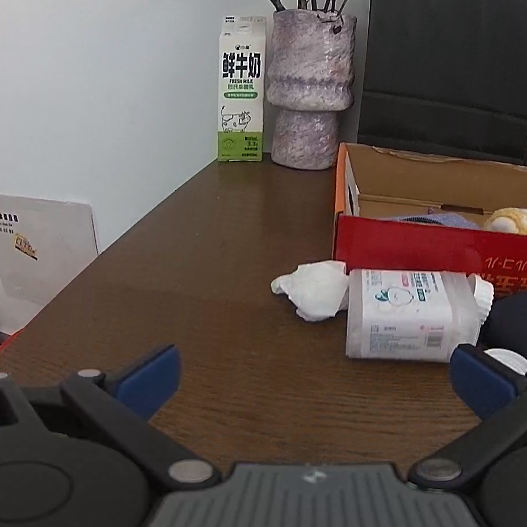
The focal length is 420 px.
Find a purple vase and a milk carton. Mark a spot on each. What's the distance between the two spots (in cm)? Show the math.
Purple vase: pixel (312, 69), depth ≈ 56.8 cm
Milk carton: pixel (242, 41), depth ≈ 59.0 cm
Gap in the image plane ≈ 12.4 cm
Depth gap = 59.0 - 56.8 = 2.2 cm
Total distance = √(gap in the image plane² + depth gap²) = √(12.4² + 2.2²) = 12.6 cm
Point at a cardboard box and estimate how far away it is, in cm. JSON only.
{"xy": [378, 184], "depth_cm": 53.0}
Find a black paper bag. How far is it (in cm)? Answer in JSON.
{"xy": [454, 43], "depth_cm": 54.1}
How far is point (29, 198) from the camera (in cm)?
88.6
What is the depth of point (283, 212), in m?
0.496
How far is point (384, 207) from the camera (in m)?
0.522
